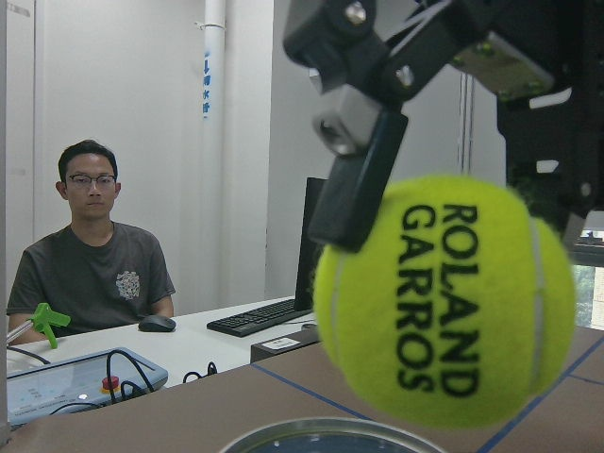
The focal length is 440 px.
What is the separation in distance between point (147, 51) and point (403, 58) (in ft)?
9.103

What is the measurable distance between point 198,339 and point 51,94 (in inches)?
67.72

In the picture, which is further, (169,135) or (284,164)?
(169,135)

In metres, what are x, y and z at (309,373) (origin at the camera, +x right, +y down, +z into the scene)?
(0.012, 0.245, 0.740)

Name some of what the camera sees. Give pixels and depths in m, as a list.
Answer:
- man (90, 256): 1.477 m
- white desk (218, 344): 1.168 m
- white wall (133, 85): 2.498 m

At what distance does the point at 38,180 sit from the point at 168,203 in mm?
712

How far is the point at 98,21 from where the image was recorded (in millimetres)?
2349

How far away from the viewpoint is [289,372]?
742 millimetres

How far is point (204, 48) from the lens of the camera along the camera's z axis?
2.679 meters

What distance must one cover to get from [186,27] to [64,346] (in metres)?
2.203

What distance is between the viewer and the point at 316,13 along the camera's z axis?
10.7cm

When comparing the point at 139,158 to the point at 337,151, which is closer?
the point at 337,151

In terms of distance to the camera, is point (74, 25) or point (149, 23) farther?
point (149, 23)

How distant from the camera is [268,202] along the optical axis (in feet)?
7.886

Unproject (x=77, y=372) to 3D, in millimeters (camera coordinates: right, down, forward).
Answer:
(-454, 292, 886)

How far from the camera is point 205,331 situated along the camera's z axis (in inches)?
50.41

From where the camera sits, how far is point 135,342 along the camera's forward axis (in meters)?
1.161

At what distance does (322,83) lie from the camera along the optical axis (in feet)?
0.408
